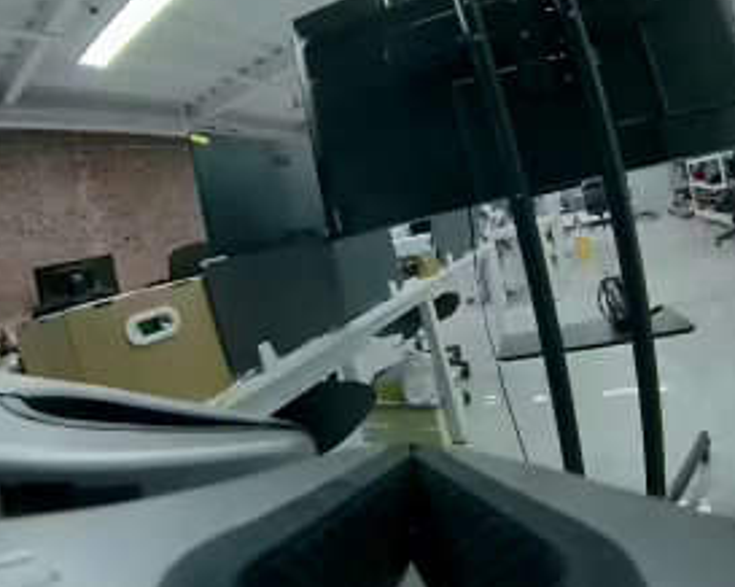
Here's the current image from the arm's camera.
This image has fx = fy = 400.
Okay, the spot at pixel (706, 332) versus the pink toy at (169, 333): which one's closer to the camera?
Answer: Pink toy not found
